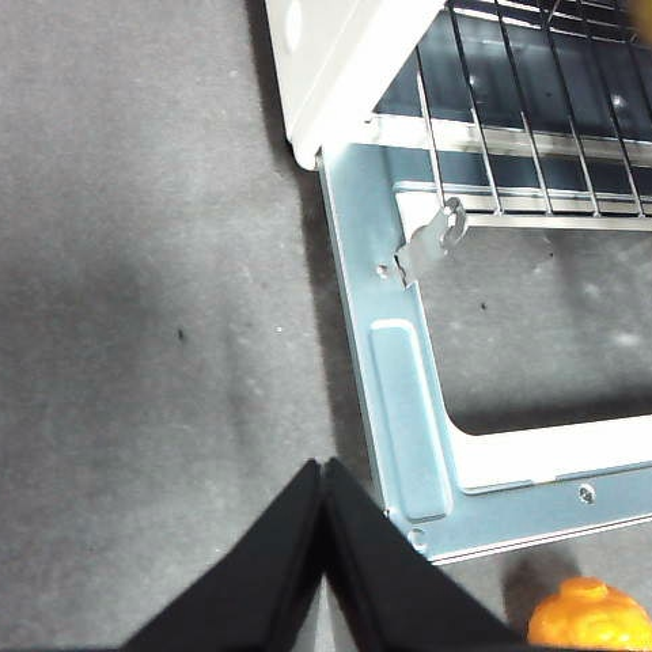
1. Would the orange corn cob near (592, 617) have to move left to line up with the gripper?
Yes.
2. Horizontally in the frame, is the rack near (571, 135) to the right or left of the hand?
Right.
3. in the photo, does the rack near (571, 135) have to go down or up to get to the orange corn cob near (592, 617)?
Down.
